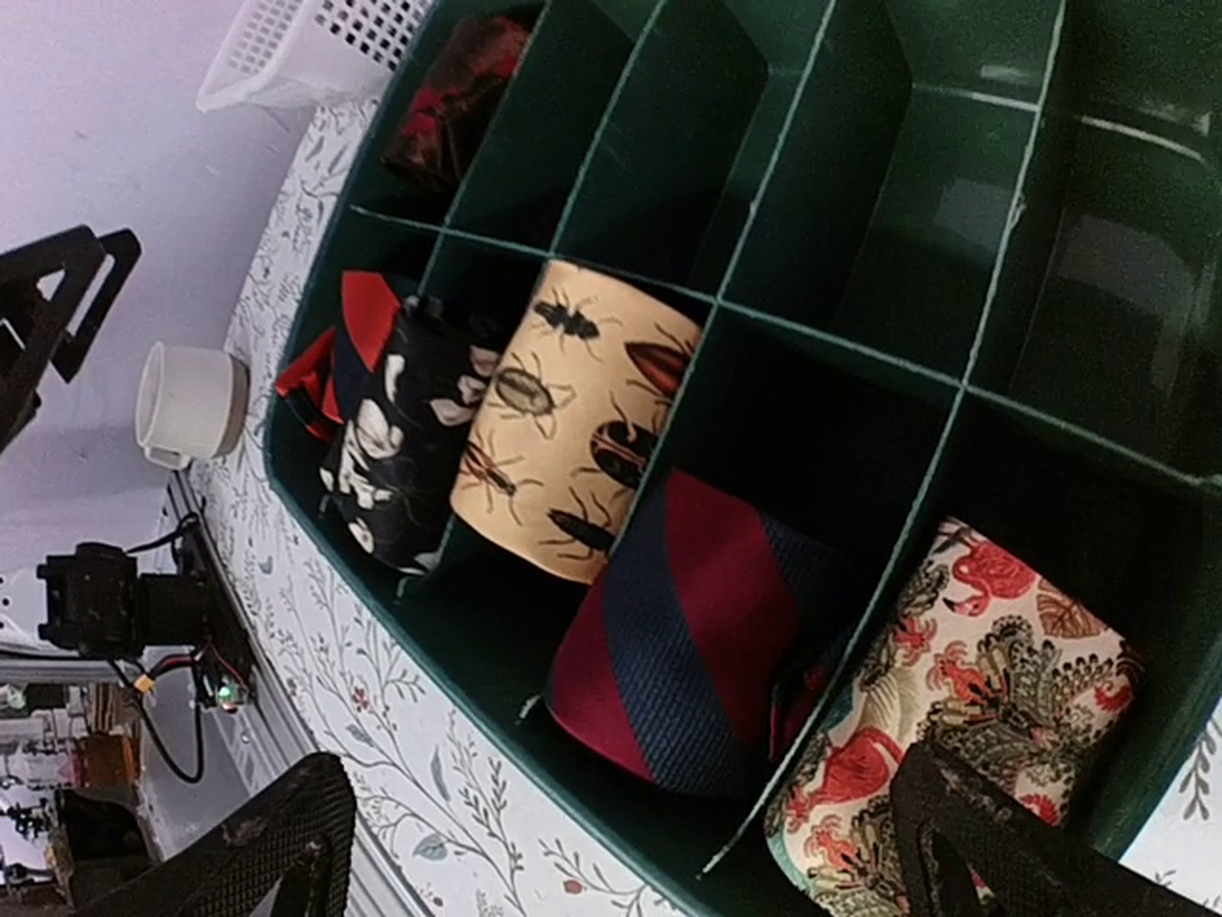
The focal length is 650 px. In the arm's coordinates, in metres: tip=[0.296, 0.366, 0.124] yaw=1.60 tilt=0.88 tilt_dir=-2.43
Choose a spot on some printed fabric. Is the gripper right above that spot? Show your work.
Printed fabric: pixel (990, 667)
Where the gripper would land: (723, 743)
Gap right in the image ≈ 0.052 m
Gap up in the image ≈ 0.015 m
Image right, in the arm's axes = (cos(yaw), sin(yaw)) = (cos(1.60), sin(1.60)) = (-0.029, 1.000)
Image up, in the arm's axes = (-sin(yaw), cos(yaw)) = (-1.000, -0.029)
Move = gap right × image right + gap up × image up = 0.052 × (-0.029, 1.000) + 0.015 × (-1.000, -0.029) = (-0.017, 0.052) m
New position = tip + move = (0.296, 0.366) + (-0.017, 0.052) = (0.279, 0.418) m
Distance to move = √((-0.017)² + 0.052²) = 0.055 m
Lined up (within 0.02 m)? 0.055 ≥ 0.02, so no
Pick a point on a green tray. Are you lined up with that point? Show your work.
Green tray: pixel (930, 218)
Where the gripper would land: (723, 743)
Gap right in the image ≈ 0.045 m
Gap up in the image ≈ 0.138 m
Image right, in the arm's axes = (cos(yaw), sin(yaw)) = (cos(1.60), sin(1.60)) = (-0.029, 1.000)
Image up, in the arm's axes = (-sin(yaw), cos(yaw)) = (-1.000, -0.029)
Move = gap right × image right + gap up × image up = 0.045 × (-0.029, 1.000) + 0.138 × (-1.000, -0.029) = (-0.139, 0.041) m
New position = tip + move = (0.296, 0.366) + (-0.139, 0.041) = (0.157, 0.407) m
Distance to move = √((-0.139)² + 0.041²) = 0.145 m
Lined up (within 0.02 m)? 0.145 ≥ 0.02, so no
